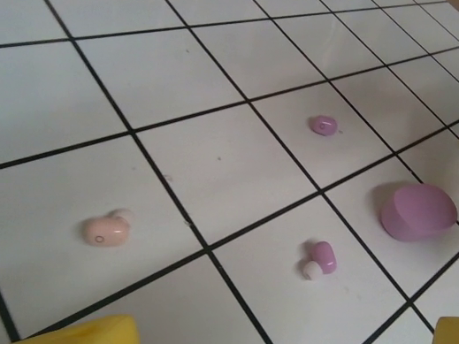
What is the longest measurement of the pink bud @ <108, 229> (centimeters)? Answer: 2.6 centimeters
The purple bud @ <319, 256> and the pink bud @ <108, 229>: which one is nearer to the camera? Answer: the pink bud
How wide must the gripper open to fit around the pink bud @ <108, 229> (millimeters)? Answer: 18 millimeters
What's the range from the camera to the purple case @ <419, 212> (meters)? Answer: 0.256 meters
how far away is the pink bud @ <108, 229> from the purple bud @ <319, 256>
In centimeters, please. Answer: 12.4 centimeters
